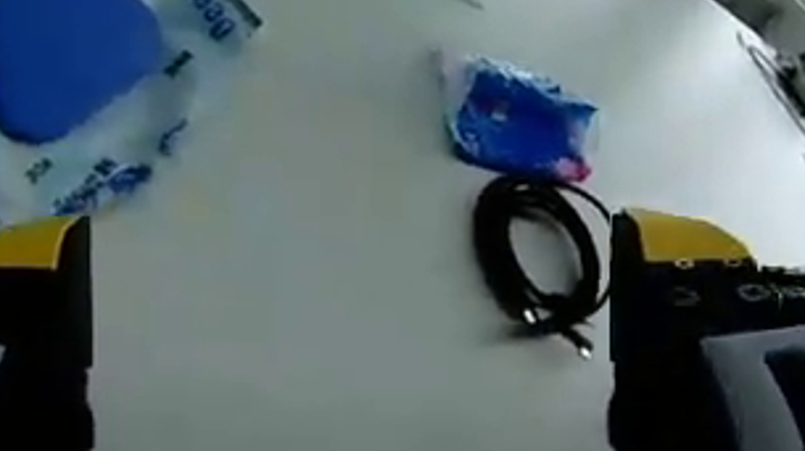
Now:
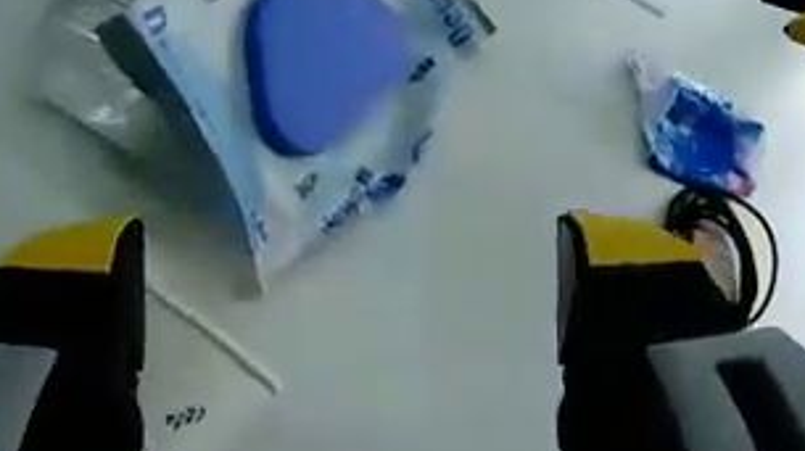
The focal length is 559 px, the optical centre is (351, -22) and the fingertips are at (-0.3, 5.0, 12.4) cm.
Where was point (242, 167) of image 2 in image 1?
out of view
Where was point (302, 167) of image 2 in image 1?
[36, 153]
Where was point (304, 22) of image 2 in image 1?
[38, 15]
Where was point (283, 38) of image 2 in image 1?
[13, 29]
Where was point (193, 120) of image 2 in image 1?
out of view
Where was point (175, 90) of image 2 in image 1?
out of view
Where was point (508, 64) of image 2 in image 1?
[286, 57]
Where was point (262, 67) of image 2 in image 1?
out of view
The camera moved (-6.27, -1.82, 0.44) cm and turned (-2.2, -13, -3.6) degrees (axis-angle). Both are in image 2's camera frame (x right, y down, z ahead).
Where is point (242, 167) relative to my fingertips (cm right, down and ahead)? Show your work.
Match in image 1: out of view, so can't triangulate
Depth: about 17.9 cm
Right of the camera: about -3.7 cm
Down from the camera: about 6.4 cm
Offset = (right, down, depth) - fingertips = (-3.7, 6.4, 17.9) - (-0.3, 5.0, 12.4) = (-3.4, 1.4, 5.5) cm
Between the fingers? no
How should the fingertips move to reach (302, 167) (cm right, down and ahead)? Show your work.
Match in image 1: (36, 153)
Lens distortion: too large to triangulate
Depth: about 20.5 cm
Right of the camera: about -1.9 cm
Down from the camera: about 7.3 cm
Offset = (right, down, depth) - fingertips = (-1.9, 7.3, 20.5) - (-0.3, 5.0, 12.4) = (-1.6, 2.3, 8.1) cm
Between the fingers? no
